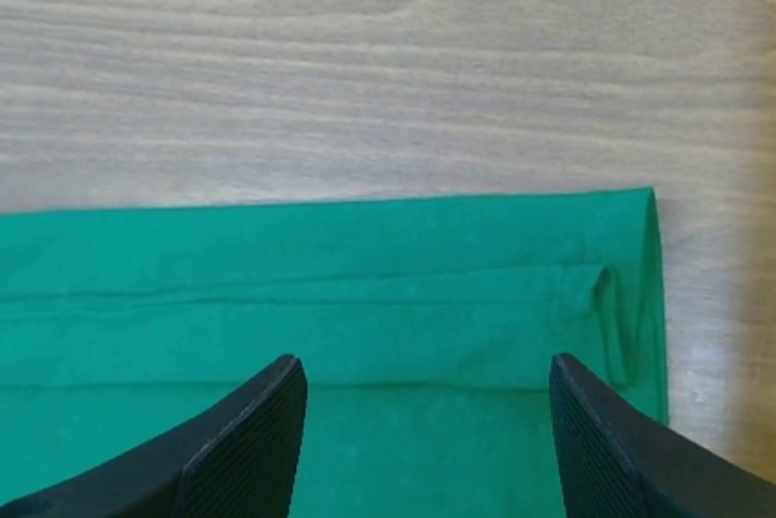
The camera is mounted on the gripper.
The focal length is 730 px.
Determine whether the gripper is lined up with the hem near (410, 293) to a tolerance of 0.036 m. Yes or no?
No.

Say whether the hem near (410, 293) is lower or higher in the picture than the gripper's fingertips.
Higher.

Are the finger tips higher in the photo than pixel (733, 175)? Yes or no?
No.

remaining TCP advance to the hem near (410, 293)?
0.077 m.

